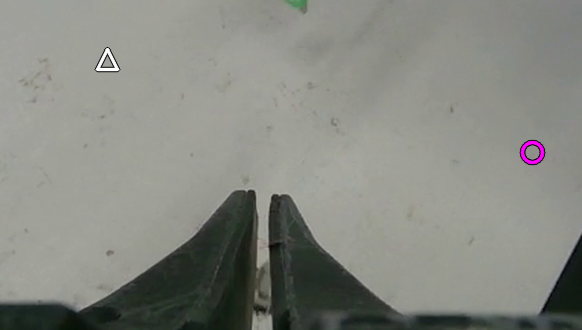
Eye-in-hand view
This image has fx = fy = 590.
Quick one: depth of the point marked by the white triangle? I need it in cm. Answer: 41.6 centimeters
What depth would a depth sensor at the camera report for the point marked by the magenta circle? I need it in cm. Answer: 42.4 centimeters
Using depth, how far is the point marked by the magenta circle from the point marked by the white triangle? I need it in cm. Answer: 31.0 centimeters
